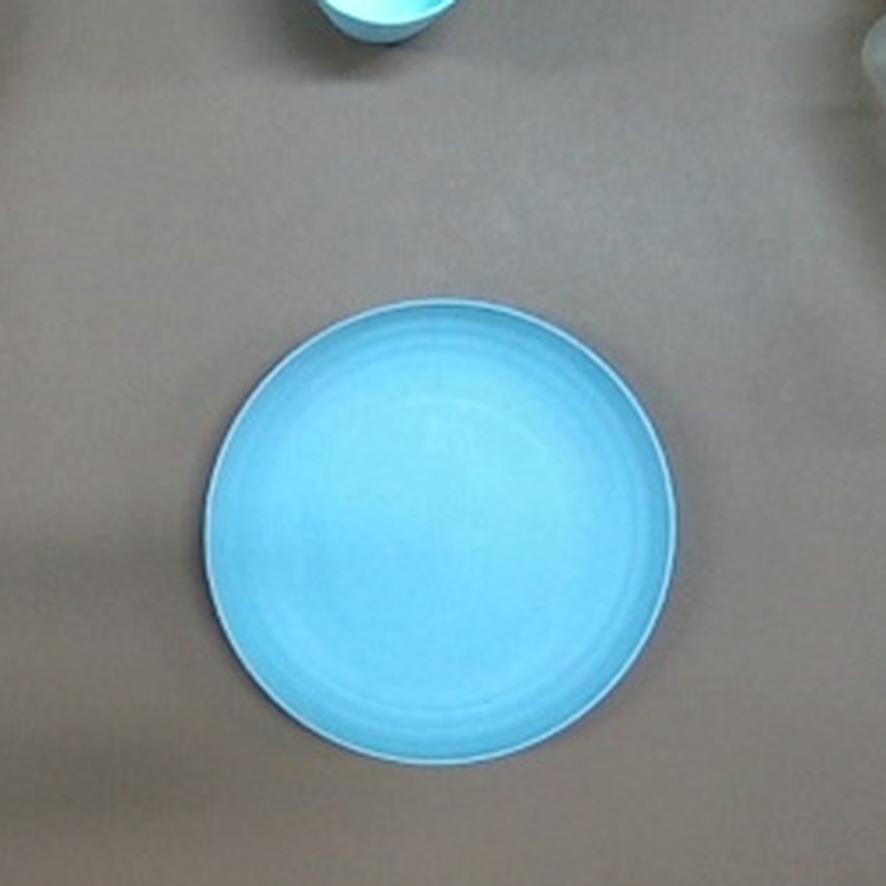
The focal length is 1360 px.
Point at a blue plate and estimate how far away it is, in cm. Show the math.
Pixel: (439, 534)
Edge pixels: (208, 530), (674, 530)
Apparent span = 674 - 208 = 466 px
Physical span: about 19.9 cm
Depth = focal length * physical span / apparent span = 1360 * 19.9 / 466 = 58.1 cm
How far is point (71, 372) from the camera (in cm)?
58.6
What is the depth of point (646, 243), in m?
0.57
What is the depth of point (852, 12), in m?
0.55
